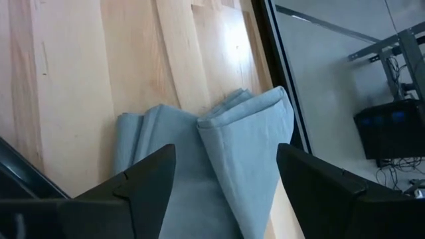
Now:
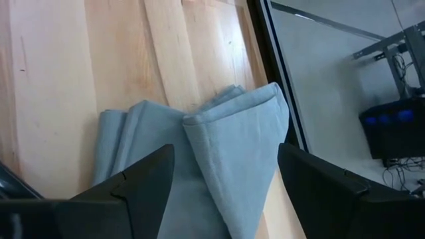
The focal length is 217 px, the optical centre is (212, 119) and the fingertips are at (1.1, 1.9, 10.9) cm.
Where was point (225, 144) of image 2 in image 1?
[237, 146]
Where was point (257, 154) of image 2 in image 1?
[266, 156]
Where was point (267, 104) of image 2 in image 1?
[274, 108]
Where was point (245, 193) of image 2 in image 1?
[255, 194]
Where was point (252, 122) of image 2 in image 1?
[261, 125]
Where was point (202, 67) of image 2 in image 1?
[212, 71]
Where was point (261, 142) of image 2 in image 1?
[269, 144]
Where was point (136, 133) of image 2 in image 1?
[153, 136]
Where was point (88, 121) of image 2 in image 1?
[106, 124]
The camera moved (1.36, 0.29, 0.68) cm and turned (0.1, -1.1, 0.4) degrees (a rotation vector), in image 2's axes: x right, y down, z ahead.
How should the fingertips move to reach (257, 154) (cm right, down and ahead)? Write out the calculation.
Same point in image 1: (266, 156)
Lens distortion: small
With the camera's turn undone = (266, 156) rotated by (-0.1, 1.1, -0.4) degrees = (271, 156)
Parallax in x = 271 − 257 = 14 px
Pixels from centre = 271 − 212 = 59 px
Depth = (focal length × move right − pixels from centre × move ahead) ÷ parallax = (217 × 1.36 − 59 × 0.68) ÷ 14 = (295.12 − 40.12) ÷ 14 = 255 ÷ 14 = 18.2 cm
Right of the camera = (x − centre x) × depth ÷ focal length = (257 − 212) × 18.2 ÷ 217 = 3.8 cm
Down from the camera = (y − centre y) × depth ÷ focal length = (154 − 119) × 18.2 ÷ 217 = 2.9 cm
From the fingertips = (right, down, depth) − fingertips = (3.8, 2.9, 18.2) − (1.1, 1.9, 10.9) = (2.7, 1.0, 7.3) cm
Would the fingertips close on that exact spot? no
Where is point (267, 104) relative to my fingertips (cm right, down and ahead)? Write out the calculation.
Same point in image 1: (274, 108)
Lens distortion: small, but there's too little parallax to triangulate reliably
Depth ≈ 20.2 cm
Right of the camera = (x − centre x) × depth ÷ focal length = (267 − 212) × 20.2 ÷ 217 = 5.1 cm
Down from the camera = (y − centre y) × depth ÷ focal length = (104 − 119) × 20.2 ÷ 217 = -1.4 cm
From the fingertips = (right, down, depth) − fingertips = (5.1, -1.4, 20.2) − (1.1, 1.9, 10.9) = (4.0, -3.3, 9.3) cm
Would the fingertips close on that exact spot? no
